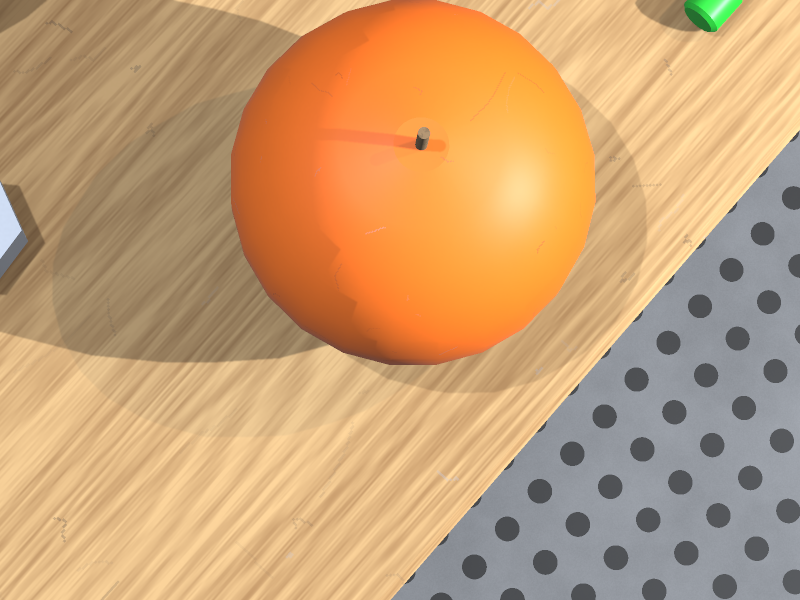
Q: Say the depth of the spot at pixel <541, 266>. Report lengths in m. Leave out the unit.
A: 0.499
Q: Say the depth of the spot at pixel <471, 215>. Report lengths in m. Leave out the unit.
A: 0.486
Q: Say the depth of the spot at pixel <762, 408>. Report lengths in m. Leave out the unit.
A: 1.282
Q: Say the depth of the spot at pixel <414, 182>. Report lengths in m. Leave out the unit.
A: 0.484
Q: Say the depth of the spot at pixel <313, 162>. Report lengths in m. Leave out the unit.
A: 0.489
